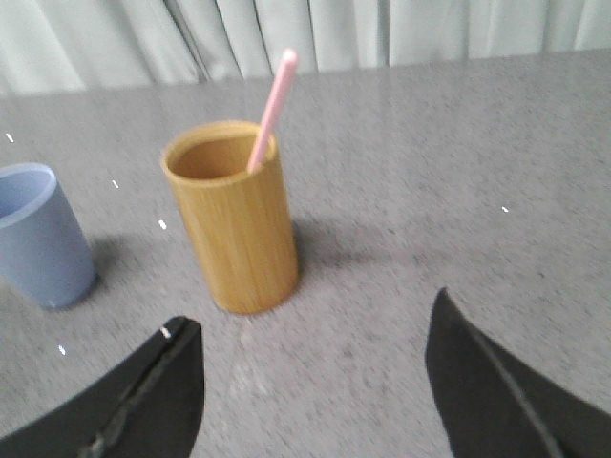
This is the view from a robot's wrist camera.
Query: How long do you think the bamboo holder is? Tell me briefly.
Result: Maybe 152 mm.
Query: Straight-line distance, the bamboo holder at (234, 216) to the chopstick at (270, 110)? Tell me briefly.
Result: roughly 79 mm
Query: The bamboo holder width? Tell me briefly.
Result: I'd put it at 75 mm.
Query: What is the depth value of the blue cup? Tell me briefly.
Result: Its depth is about 361 mm.
